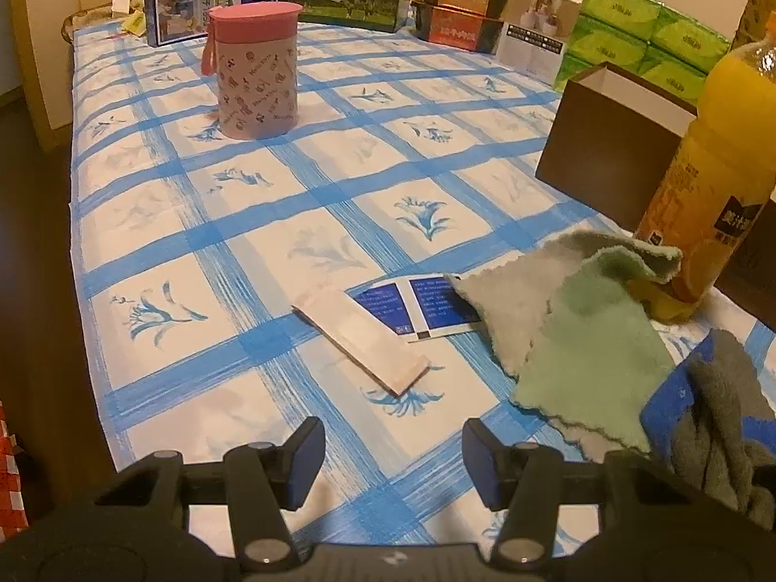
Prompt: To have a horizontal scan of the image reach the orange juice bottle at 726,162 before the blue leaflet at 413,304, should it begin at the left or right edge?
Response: right

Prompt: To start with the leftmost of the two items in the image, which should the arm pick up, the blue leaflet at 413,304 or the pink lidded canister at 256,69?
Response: the pink lidded canister

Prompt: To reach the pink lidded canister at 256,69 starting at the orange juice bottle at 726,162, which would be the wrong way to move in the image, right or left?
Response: right

